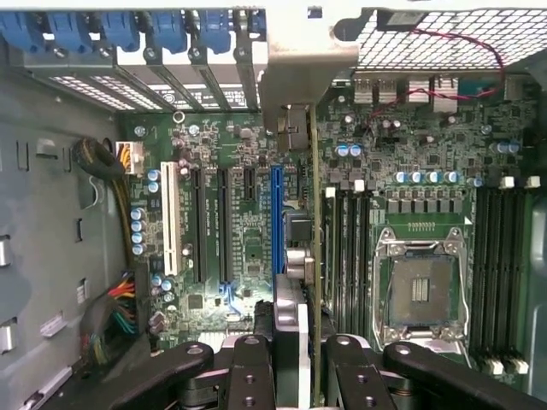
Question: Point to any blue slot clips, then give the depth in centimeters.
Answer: (163, 30), 13.7 centimeters

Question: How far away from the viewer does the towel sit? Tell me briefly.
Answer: I can't see the towel here.

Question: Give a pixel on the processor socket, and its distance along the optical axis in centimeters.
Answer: (423, 286), 27.2 centimeters

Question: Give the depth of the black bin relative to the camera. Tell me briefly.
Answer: I can't see the black bin here.

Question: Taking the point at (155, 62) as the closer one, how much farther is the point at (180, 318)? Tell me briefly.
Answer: The difference in camera distance, the point at (180, 318) minus the point at (155, 62), is 11.8 centimeters.

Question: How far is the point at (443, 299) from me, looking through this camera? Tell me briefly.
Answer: The range from the camera to the point at (443, 299) is 27.2 centimeters.

